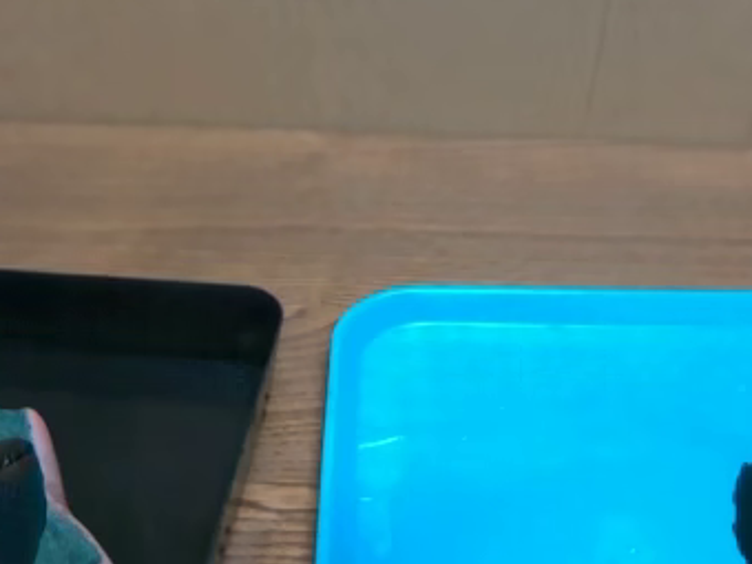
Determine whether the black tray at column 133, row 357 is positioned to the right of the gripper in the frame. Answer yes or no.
no
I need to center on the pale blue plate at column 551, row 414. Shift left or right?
right
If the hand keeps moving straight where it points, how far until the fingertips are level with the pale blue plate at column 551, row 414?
~19.0 cm
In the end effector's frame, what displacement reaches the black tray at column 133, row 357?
12.8 cm to the left, 14.2 cm down, 21.8 cm forward
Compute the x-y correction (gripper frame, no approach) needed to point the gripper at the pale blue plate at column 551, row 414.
7.4 cm to the right, 15.4 cm down
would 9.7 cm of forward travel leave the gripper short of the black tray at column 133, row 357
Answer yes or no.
yes
